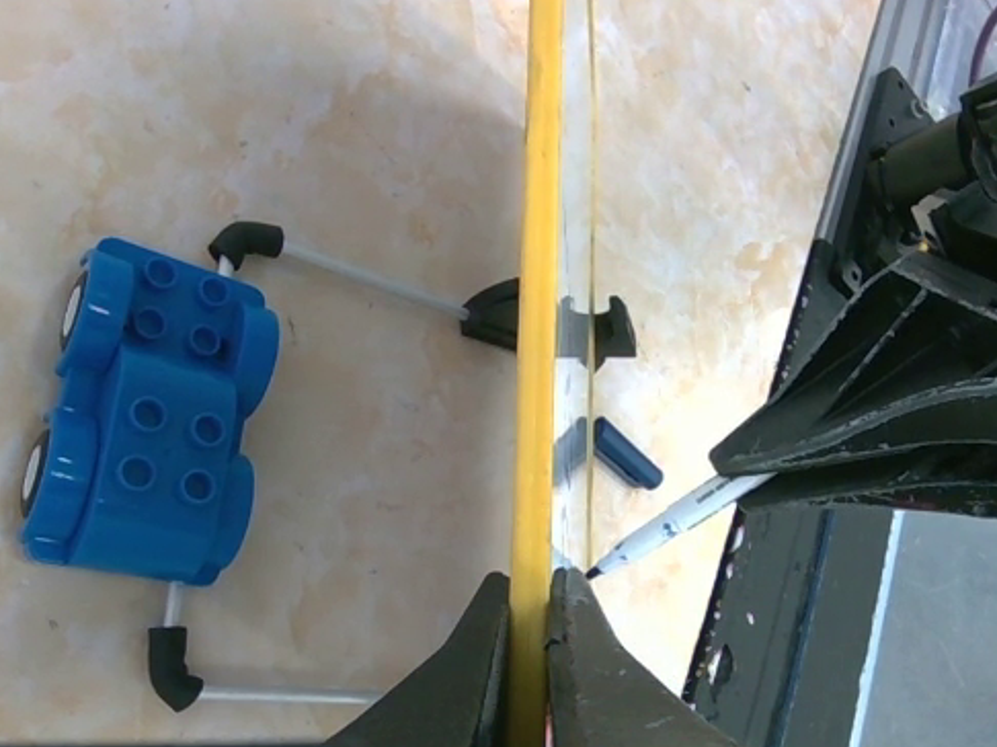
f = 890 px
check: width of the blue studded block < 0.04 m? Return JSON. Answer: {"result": false}
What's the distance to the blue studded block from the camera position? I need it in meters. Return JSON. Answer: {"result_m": 0.233}
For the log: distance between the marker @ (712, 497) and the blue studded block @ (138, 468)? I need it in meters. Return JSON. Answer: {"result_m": 0.168}
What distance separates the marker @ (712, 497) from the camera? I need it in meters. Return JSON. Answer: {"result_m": 0.280}
